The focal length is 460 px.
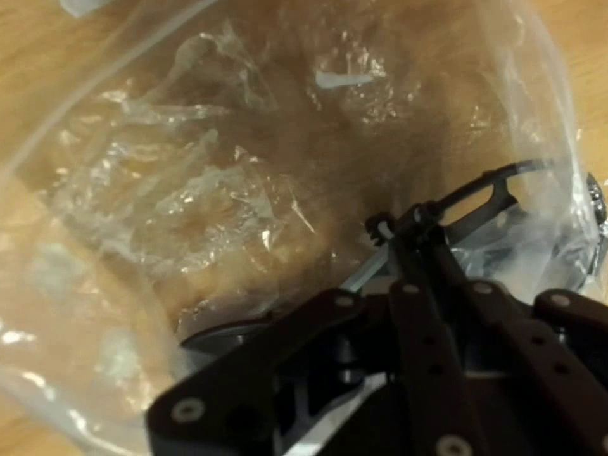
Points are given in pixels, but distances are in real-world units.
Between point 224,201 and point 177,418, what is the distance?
0.369 feet

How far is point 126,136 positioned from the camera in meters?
0.162

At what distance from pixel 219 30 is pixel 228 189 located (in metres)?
0.060

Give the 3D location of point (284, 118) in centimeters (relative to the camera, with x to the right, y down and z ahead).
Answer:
(-0.7, -3.9, 16.8)

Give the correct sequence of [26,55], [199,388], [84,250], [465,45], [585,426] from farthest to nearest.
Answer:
1. [84,250]
2. [465,45]
3. [26,55]
4. [199,388]
5. [585,426]

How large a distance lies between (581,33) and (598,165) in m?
0.070

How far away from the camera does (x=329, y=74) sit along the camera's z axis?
16.1cm

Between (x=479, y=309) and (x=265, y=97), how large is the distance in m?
0.100

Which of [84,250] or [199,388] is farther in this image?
[84,250]

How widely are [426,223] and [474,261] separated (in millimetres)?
34

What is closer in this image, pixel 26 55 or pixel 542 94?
pixel 26 55

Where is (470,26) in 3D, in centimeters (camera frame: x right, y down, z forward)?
(5.8, -7.0, 15.8)

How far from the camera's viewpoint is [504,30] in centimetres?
16.0

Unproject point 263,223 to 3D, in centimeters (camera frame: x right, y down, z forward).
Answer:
(-1.7, -0.2, 19.5)

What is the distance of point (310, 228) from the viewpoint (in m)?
0.201

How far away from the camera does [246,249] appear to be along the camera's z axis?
0.660 ft

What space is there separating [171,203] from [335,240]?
0.070 metres

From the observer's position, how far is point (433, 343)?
94mm

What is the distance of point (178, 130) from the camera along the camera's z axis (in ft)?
0.539

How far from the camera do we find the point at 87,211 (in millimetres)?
178

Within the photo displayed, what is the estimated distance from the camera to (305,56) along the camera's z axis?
0.509 ft

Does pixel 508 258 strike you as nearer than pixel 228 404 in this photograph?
No

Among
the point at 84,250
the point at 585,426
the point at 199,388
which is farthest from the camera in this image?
the point at 84,250
